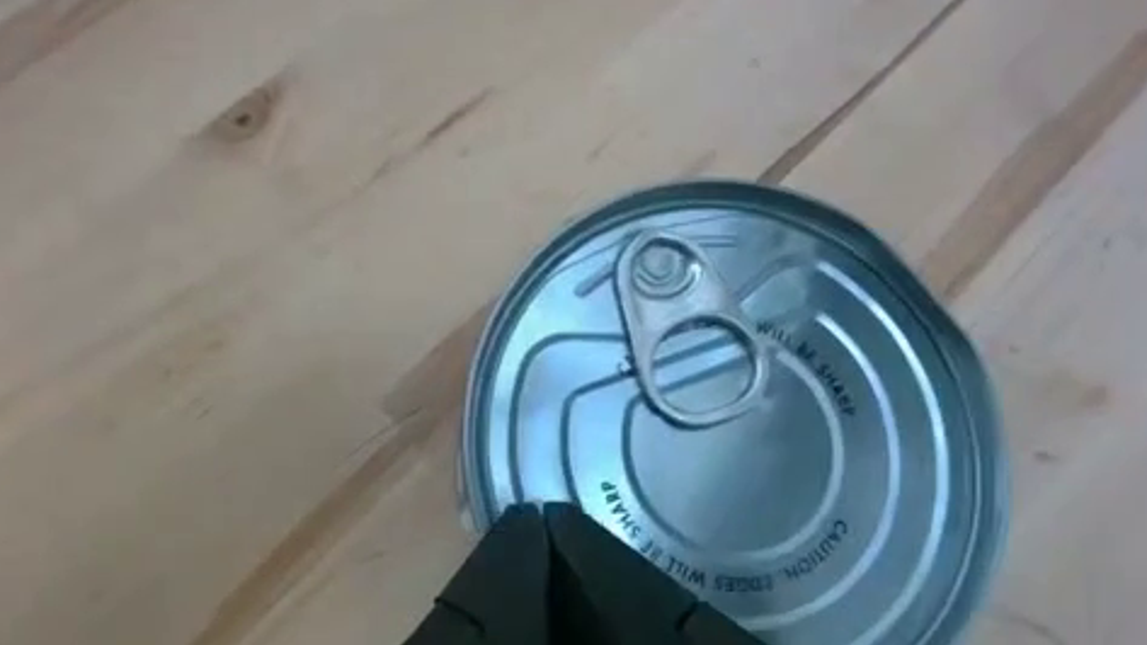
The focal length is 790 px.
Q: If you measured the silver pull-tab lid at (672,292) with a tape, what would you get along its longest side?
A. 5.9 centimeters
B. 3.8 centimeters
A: B
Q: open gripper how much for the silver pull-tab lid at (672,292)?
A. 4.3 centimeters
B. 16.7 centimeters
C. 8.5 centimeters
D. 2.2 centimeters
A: D
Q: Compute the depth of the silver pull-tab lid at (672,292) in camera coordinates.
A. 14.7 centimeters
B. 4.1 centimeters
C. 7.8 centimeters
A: A
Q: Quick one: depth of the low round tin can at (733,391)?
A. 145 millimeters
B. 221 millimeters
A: A
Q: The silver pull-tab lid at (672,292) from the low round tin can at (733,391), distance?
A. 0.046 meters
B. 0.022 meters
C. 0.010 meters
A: B
